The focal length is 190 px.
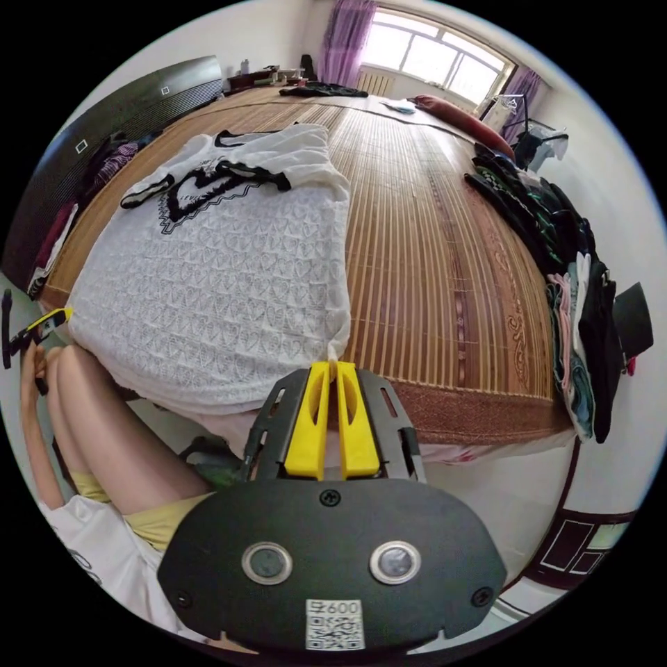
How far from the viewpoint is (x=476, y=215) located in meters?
0.298

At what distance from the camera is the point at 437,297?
255 mm

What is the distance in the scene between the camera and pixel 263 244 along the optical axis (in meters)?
0.252

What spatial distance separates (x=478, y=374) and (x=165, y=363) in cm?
40.9

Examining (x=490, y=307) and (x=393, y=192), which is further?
(x=393, y=192)

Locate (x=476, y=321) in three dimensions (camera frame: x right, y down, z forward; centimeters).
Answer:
(20.8, -3.0, 23.7)

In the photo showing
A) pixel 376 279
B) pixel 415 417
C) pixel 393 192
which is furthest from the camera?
pixel 393 192

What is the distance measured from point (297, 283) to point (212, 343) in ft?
0.428

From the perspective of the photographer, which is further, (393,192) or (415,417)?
(393,192)

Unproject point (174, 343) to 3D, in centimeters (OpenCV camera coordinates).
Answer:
(-20.3, 0.2, 20.3)

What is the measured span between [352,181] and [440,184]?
23.4 centimetres

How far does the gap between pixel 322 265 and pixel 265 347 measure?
0.418 feet

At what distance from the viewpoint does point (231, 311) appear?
0.222 m

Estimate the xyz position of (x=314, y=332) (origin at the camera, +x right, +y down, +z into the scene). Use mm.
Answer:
(-21, -11, 226)

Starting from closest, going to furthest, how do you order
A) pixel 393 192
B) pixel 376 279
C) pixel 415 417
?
pixel 415 417 < pixel 376 279 < pixel 393 192

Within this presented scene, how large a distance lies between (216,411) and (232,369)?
5.7cm

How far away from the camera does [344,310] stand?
0.744 feet

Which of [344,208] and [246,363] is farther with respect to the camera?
[344,208]

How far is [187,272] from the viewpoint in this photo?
227 mm

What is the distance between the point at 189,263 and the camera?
0.231m

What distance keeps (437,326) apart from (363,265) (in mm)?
131

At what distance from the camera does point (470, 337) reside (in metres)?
0.233

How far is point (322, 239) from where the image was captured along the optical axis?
259mm
